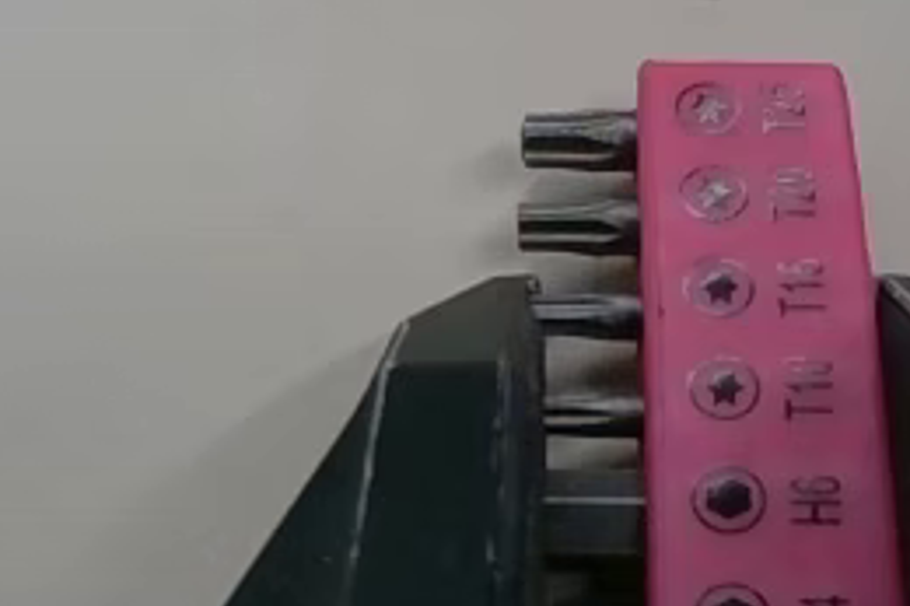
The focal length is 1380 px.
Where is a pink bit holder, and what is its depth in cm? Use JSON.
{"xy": [764, 397], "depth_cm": 9.0}
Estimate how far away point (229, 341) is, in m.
0.100
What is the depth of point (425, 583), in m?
0.064
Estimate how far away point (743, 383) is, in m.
0.090
